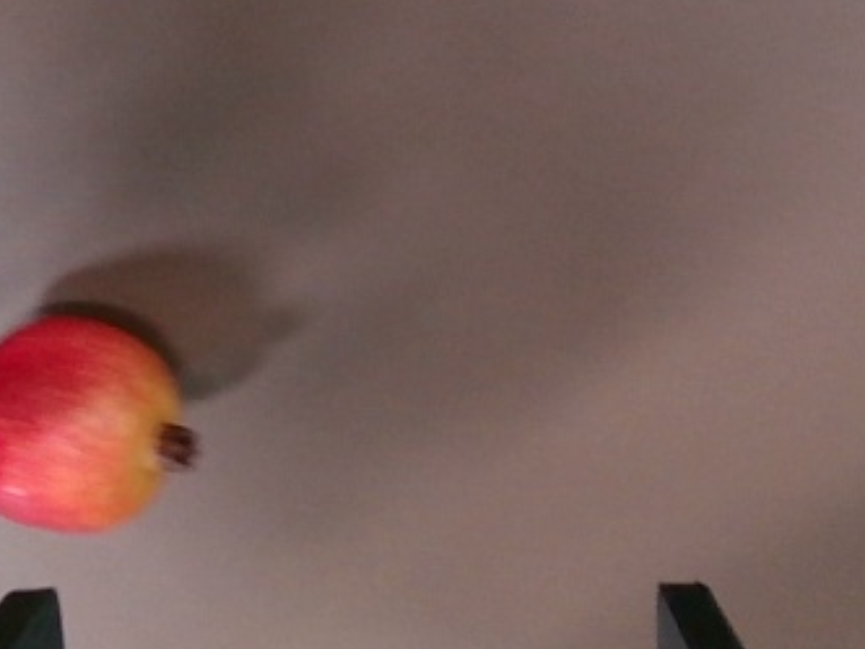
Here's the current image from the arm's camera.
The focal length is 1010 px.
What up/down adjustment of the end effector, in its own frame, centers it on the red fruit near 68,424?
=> 2.2 cm down
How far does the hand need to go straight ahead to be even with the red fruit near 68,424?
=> about 16.8 cm
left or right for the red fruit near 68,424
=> left
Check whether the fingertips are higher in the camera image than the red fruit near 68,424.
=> no
